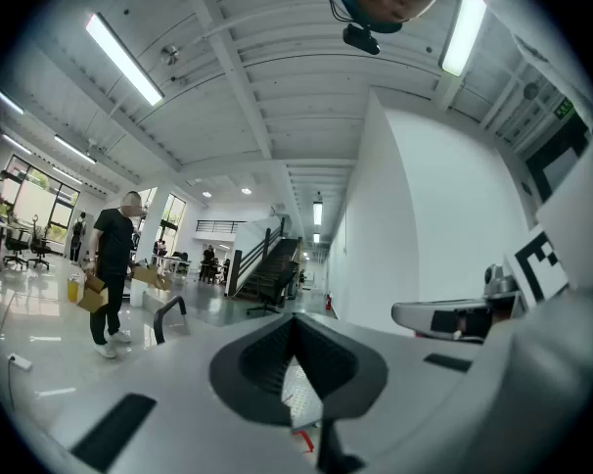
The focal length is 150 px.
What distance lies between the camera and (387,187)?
94.6 centimetres

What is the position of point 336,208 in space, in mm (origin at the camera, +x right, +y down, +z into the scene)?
(988, -724, 3587)

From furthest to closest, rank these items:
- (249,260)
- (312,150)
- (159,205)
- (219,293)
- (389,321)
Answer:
(249,260) > (219,293) > (159,205) > (312,150) > (389,321)

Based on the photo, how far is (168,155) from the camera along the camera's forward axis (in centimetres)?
195.7

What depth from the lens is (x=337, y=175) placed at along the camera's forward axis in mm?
2425

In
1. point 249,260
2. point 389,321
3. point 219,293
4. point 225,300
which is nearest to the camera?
point 389,321

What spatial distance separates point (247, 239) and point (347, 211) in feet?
9.878

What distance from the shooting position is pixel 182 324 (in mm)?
1632

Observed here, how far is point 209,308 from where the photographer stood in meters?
2.179

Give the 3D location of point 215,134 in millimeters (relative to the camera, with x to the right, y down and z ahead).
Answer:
(-1138, -1461, 1705)

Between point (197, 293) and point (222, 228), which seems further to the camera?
point (222, 228)

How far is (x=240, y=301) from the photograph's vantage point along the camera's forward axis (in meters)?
3.247

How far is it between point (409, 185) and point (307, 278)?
532.8 cm

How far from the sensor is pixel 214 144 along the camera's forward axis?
1.890 metres

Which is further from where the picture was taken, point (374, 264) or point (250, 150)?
point (250, 150)

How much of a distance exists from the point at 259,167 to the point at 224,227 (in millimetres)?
4749

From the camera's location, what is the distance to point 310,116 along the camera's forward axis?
56.25 inches

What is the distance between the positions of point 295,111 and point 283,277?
234.9 centimetres

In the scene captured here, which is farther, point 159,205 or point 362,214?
point 159,205

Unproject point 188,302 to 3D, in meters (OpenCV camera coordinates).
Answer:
(-2.015, 1.206, 2.245)

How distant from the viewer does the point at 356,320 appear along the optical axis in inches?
55.18

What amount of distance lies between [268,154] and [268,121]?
430 mm

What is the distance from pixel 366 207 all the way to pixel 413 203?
2.879ft
